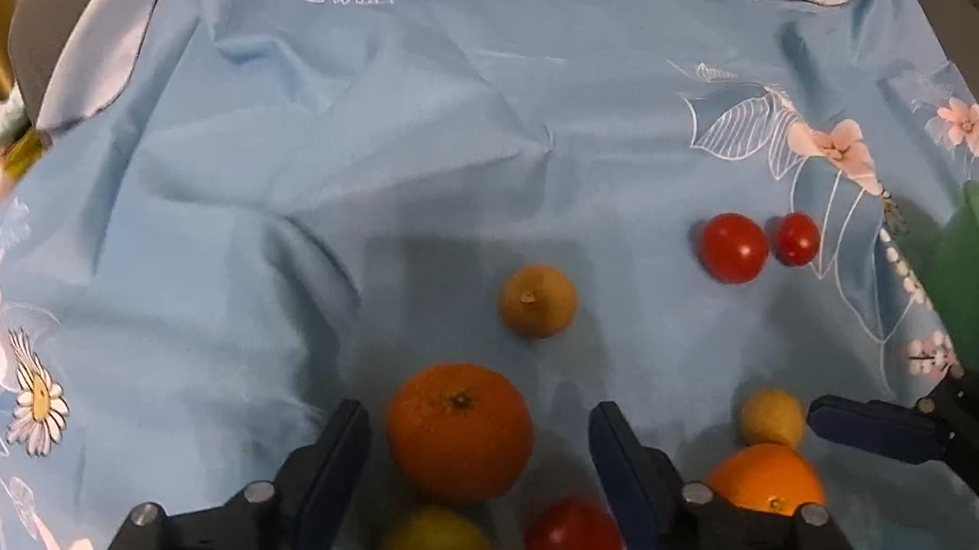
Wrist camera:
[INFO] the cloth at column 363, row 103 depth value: 17.6 centimeters.
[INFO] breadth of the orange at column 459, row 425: 3.9 centimeters.
